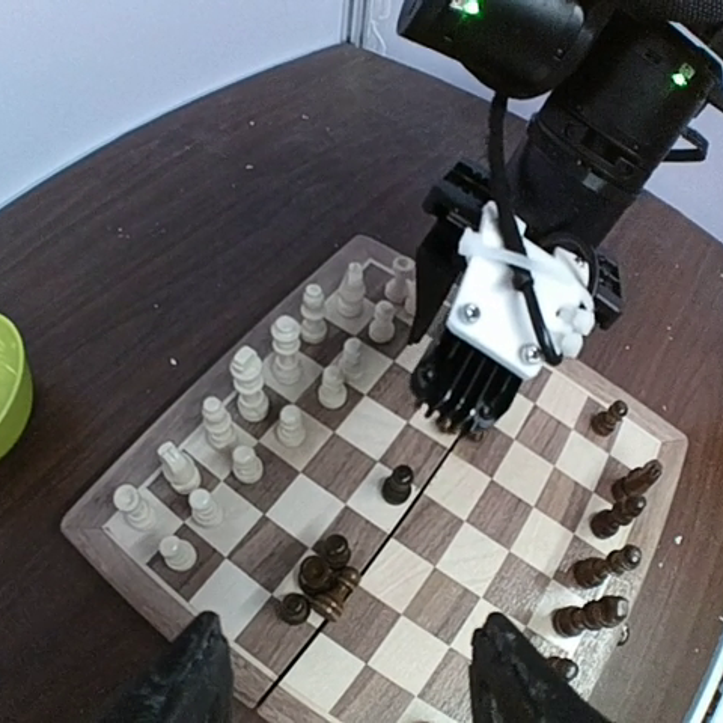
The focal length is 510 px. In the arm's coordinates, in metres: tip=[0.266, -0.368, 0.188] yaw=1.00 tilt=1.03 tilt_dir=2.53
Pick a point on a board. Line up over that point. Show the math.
Board: pixel (488, 535)
Where the gripper would land: (327, 664)
Error right in the picture ≈ 0.084 m
Error up in the picture ≈ 0.067 m
Picture right, in the arm's axes = (cos(yaw), sin(yaw)) = (cos(1.00), sin(1.00)) = (0.540, 0.841)
Picture up, in the arm's axes = (-sin(yaw), cos(yaw)) = (-0.841, 0.540)
Move = error right × picture right + error up × picture up = 0.084 × (0.540, 0.841) + 0.067 × (-0.841, 0.540) = (-0.011, 0.107) m
Goal = tip + move = (0.266, -0.368) + (-0.011, 0.107) = (0.255, -0.261) m
Length of the move = √((-0.011)² + 0.107²) = 0.108 m
Lined up before moving (within 0.02 m)? 0.108 ≥ 0.02, so no
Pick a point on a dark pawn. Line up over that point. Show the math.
Dark pawn: pixel (609, 520)
Where the gripper would land: (327, 664)
Error right in the picture ≈ 0.152 m
Error up in the picture ≈ 0.068 m
Picture right, in the arm's axes = (cos(yaw), sin(yaw)) = (cos(1.00), sin(1.00)) = (0.540, 0.841)
Picture up, in the arm's axes = (-sin(yaw), cos(yaw)) = (-0.841, 0.540)
Move = error right × picture right + error up × picture up = 0.152 × (0.540, 0.841) + 0.068 × (-0.841, 0.540) = (0.025, 0.165) m
Goal = tip + move = (0.266, -0.368) + (0.025, 0.165) = (0.291, -0.203) m
Length of the move = √(0.025² + 0.165²) = 0.167 m
Lined up before moving (within 0.02 m)? 0.167 ≥ 0.02, so no
